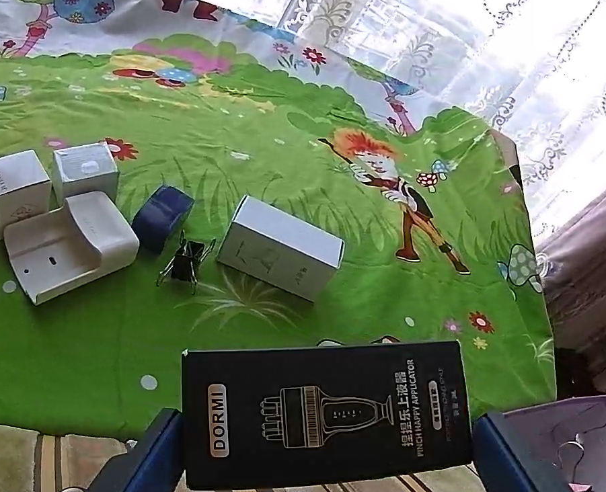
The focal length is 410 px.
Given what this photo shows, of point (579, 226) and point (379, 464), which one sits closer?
point (379, 464)

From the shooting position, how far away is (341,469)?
96 millimetres

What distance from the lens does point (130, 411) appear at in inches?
8.00

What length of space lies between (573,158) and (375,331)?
0.94 metres

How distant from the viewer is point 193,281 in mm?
285

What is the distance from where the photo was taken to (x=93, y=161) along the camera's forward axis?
0.28m

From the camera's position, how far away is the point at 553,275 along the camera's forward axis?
105.5 centimetres

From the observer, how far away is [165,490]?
0.09 m

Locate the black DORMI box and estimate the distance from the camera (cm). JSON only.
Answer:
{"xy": [325, 415], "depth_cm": 10.3}

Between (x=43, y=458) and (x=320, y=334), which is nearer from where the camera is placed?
(x=43, y=458)

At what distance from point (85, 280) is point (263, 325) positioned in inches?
4.95

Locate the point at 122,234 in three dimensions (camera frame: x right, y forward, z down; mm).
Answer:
(-119, 256, -10)

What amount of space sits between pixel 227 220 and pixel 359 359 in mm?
251

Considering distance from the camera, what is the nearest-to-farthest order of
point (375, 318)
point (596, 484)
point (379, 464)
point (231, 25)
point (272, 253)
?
1. point (379, 464)
2. point (272, 253)
3. point (375, 318)
4. point (596, 484)
5. point (231, 25)

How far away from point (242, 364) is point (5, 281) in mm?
207

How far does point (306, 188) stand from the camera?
0.43 meters

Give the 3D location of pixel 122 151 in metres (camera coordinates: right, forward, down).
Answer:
(-0.165, 0.350, -0.090)

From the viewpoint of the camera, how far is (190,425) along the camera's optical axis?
99mm
